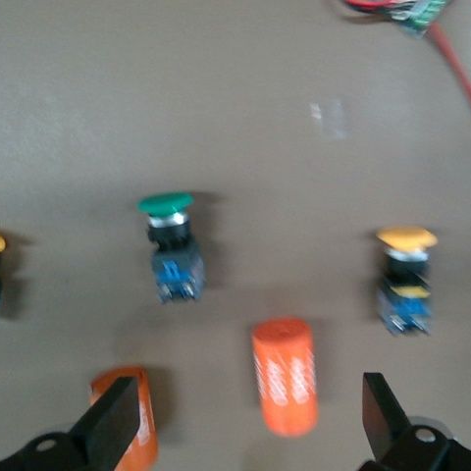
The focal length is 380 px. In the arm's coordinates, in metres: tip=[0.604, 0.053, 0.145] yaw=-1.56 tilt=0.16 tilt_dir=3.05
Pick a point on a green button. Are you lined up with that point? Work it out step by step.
Green button: pixel (172, 245)
Going straight down, the gripper lands at: (267, 268)
Error right in the picture ≈ -0.068 m
Error up in the picture ≈ 0.029 m
Picture right, in the arm's axes = (cos(yaw), sin(yaw)) = (cos(-1.56), sin(-1.56)) = (0.011, -1.000)
Picture up, in the arm's axes = (-sin(yaw), cos(yaw)) = (1.000, 0.011)
Move = error right × picture right + error up × picture up = -0.068 × (0.011, -1.000) + 0.029 × (1.000, 0.011) = (0.028, 0.068) m
Target = tip + move = (0.604, 0.053) + (0.028, 0.068) = (0.632, 0.121) m
Distance to move = √(0.028² + 0.068²) = 0.074 m
Lined up (within 0.02 m)? 0.074 ≥ 0.02, so no
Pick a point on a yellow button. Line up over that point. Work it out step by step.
Yellow button: pixel (406, 281)
Going straight down, the gripper lands at: (267, 268)
Error right in the picture ≈ 0.106 m
Error up in the picture ≈ -0.001 m
Picture right, in the arm's axes = (cos(yaw), sin(yaw)) = (cos(-1.56), sin(-1.56)) = (0.011, -1.000)
Picture up, in the arm's axes = (-sin(yaw), cos(yaw)) = (1.000, 0.011)
Move = error right × picture right + error up × picture up = 0.106 × (0.011, -1.000) + (-0.001) × (1.000, 0.011) = (0.000, -0.106) m
Target = tip + move = (0.604, 0.053) + (0.000, -0.106) = (0.604, -0.053) m
Distance to move = √(0.000² + (-0.106)²) = 0.106 m
Lined up already (within 0.02 m)? 0.106 ≥ 0.02, so no
